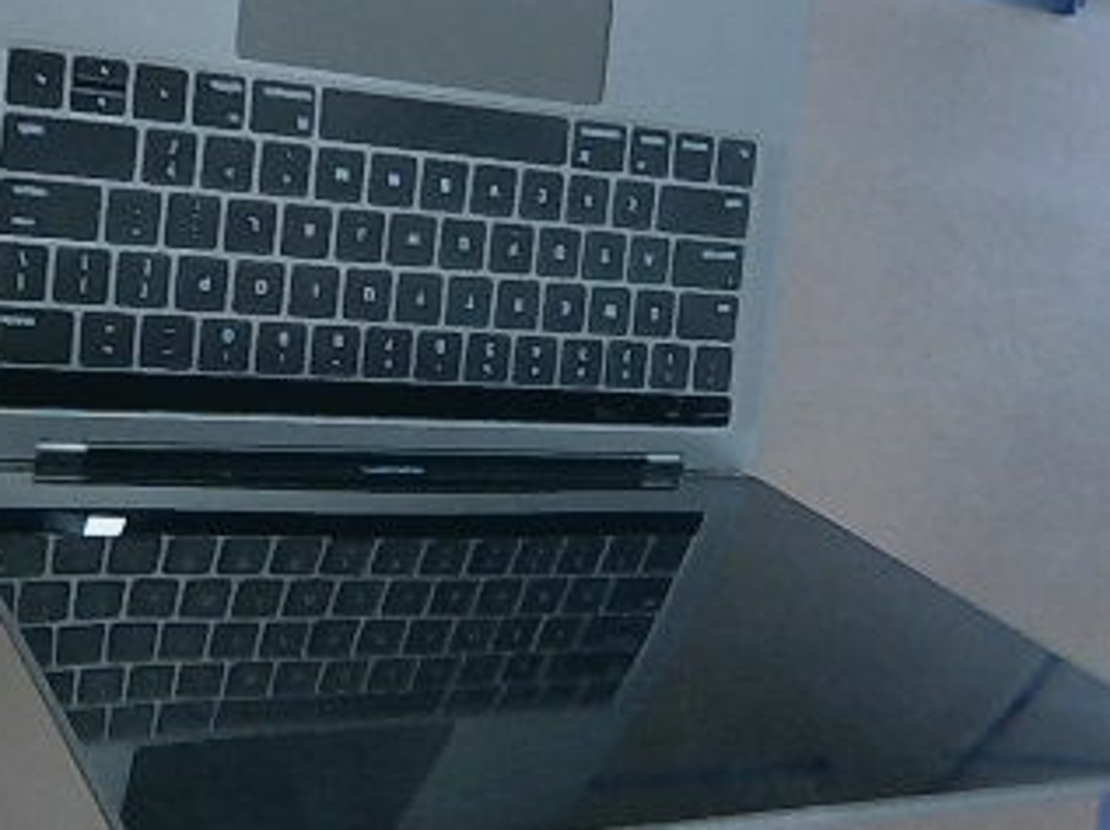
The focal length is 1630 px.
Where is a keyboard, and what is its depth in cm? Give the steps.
Position in the image: (218, 239)
Edge pixels: (353, 414), (382, 97)
Apparent size = sqrt((382 - 353)**2 + (414 - 97)**2) = 318 px
True size ~ 10.1 cm
Distance = focal length * true size / apparent size = 1630 * 10.1 / 318 = 51.8 cm
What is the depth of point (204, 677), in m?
0.363
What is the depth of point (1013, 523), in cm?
67.4
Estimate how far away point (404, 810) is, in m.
0.322
